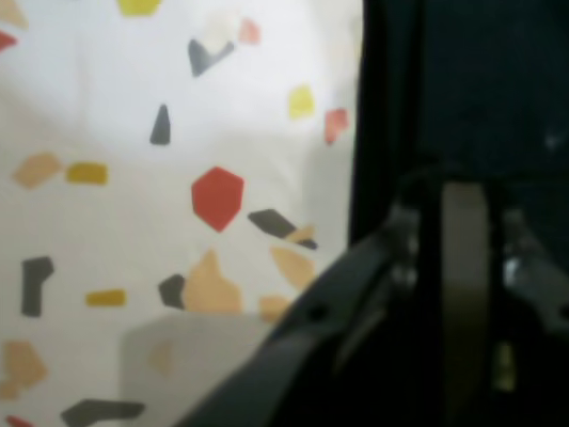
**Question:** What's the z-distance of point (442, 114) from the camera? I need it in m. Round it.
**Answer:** 0.12 m

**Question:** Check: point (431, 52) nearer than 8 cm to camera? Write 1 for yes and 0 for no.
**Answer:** 0

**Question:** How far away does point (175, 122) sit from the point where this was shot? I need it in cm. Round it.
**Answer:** 14 cm

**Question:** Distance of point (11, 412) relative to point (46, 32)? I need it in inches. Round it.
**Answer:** 3 in

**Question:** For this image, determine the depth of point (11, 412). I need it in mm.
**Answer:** 156 mm

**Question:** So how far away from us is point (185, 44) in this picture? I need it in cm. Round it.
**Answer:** 14 cm

